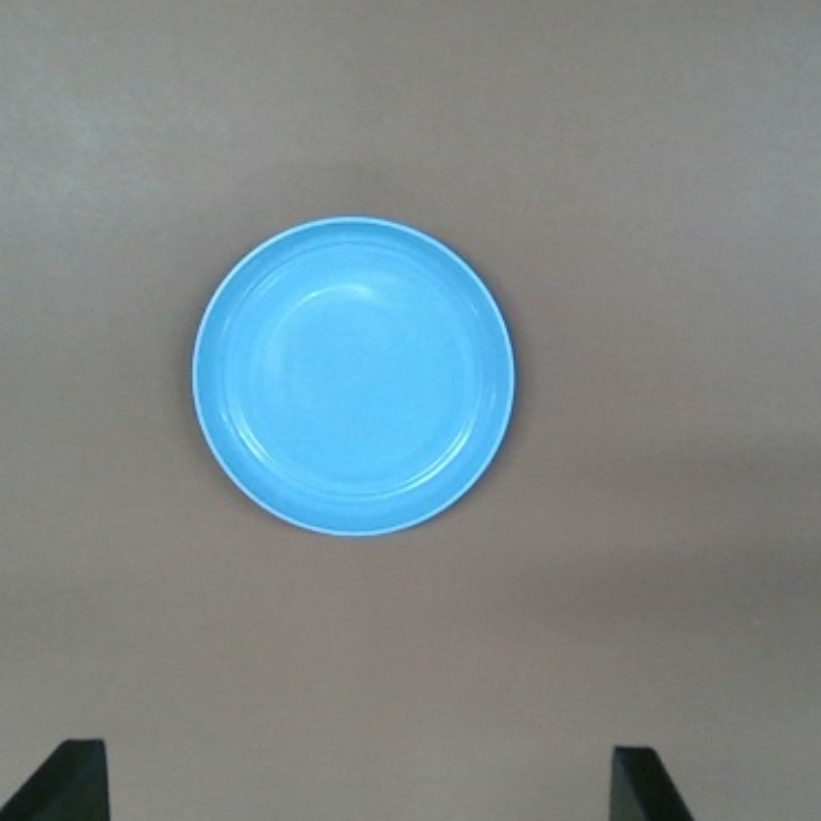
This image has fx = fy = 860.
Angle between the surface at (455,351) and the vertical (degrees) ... 87°
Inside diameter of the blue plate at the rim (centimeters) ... 18.5 centimeters
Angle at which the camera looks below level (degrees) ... 83°
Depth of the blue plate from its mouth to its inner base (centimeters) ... 1.5 centimeters
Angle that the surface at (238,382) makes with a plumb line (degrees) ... 71°
